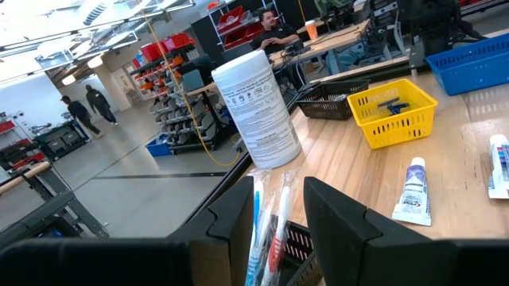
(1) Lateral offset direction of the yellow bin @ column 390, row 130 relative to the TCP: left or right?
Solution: right
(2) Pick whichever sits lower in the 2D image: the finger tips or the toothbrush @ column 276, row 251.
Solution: the toothbrush @ column 276, row 251
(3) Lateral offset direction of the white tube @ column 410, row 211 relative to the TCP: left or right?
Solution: right
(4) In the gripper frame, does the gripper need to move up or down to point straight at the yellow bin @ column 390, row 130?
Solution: down
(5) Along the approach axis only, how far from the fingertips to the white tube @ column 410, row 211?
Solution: about 14.9 cm
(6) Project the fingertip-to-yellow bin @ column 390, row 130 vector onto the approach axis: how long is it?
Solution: about 29.0 cm
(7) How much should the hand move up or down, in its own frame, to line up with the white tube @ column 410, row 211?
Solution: down 11.3 cm
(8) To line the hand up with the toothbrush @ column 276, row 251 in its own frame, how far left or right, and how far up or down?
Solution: right 0.9 cm / down 13.3 cm
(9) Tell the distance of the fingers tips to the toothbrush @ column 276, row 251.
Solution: about 17.3 cm
